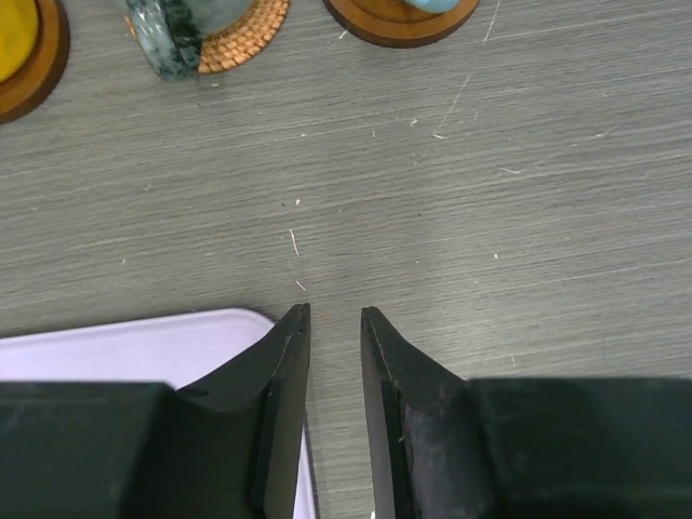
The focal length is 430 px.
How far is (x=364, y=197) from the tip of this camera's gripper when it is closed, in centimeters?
12.6

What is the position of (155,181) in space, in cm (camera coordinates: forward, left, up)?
(26.2, 11.4, 5.2)

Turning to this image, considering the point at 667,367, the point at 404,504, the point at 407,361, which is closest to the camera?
the point at 404,504

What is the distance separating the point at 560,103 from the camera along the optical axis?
0.854 ft

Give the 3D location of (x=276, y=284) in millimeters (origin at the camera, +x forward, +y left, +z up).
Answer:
(257, 39, -12)

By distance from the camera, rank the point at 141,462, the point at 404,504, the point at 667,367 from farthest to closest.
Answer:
the point at 667,367
the point at 404,504
the point at 141,462

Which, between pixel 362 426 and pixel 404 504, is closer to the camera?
pixel 404 504

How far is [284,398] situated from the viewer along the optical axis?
8.5cm

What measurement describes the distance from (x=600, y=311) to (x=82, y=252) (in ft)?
1.04

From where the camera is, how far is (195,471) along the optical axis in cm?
4.4

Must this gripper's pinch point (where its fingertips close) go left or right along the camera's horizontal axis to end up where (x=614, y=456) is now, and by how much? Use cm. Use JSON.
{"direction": "right", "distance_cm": 2.2}

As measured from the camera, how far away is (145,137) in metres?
0.26

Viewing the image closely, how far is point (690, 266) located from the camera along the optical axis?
25.3 centimetres

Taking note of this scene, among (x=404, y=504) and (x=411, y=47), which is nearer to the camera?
(x=404, y=504)

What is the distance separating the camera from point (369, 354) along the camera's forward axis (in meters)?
0.11

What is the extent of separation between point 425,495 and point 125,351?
0.798ft

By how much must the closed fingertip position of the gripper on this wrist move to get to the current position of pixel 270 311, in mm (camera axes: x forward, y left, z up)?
(107, 40, -11)

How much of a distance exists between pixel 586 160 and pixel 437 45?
0.381 ft

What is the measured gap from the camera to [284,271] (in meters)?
0.26

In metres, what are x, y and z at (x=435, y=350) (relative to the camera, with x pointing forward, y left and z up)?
(0.253, -0.057, -0.052)

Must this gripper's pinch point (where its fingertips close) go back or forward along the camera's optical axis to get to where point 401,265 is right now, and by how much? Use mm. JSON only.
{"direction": "forward", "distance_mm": 107}

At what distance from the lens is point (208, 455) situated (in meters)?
0.05

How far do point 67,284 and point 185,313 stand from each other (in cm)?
7.6

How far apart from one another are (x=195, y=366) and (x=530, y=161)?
238 millimetres

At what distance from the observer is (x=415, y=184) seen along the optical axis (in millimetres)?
259

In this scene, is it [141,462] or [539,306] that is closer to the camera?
[141,462]

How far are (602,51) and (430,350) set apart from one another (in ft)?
0.70
